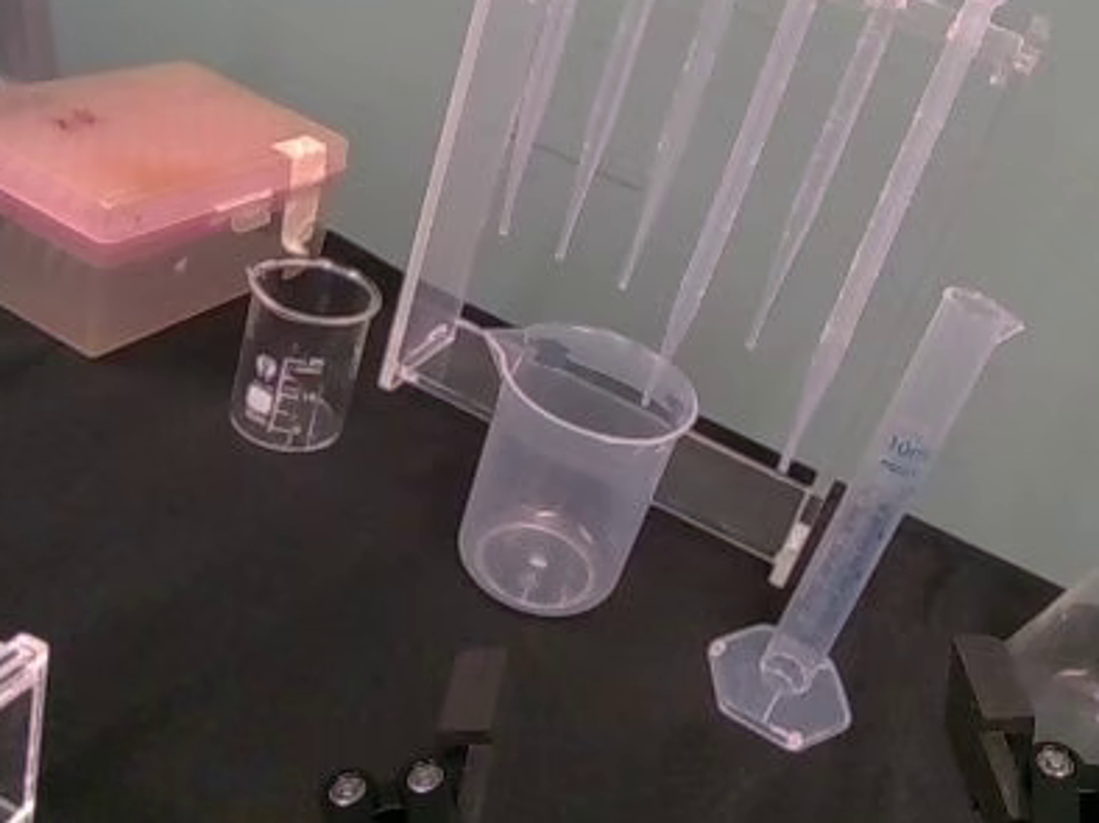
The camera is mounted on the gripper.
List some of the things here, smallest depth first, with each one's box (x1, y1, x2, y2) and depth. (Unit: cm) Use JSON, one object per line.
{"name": "plastic transfer pipette", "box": [708, 287, 1021, 750], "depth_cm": 31.3}
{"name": "clear plastic beaker", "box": [229, 257, 382, 452], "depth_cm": 31.5}
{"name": "clear plastic beaker", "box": [457, 324, 697, 617], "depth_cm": 32.2}

